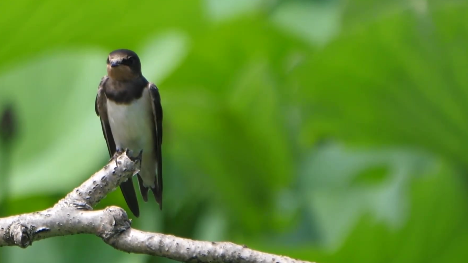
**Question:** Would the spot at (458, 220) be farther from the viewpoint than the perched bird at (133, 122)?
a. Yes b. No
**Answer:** a.

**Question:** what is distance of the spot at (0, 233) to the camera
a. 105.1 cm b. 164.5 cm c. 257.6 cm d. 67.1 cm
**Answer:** a.

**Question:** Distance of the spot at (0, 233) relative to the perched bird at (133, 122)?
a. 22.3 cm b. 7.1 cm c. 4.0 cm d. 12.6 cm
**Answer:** a.

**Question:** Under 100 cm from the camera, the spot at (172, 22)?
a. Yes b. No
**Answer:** b.

